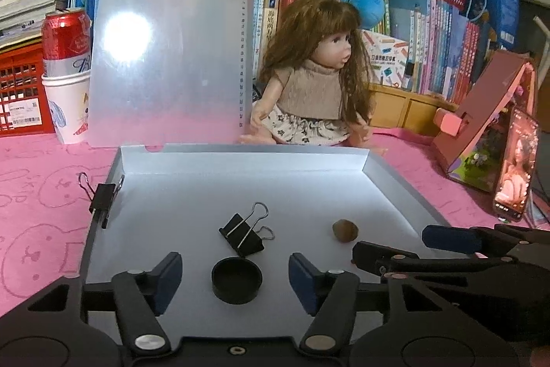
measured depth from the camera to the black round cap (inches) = 7.3
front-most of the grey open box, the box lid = box lid
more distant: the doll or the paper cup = doll
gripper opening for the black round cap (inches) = 1.3
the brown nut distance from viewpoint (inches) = 9.2
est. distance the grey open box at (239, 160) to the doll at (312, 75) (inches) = 6.9
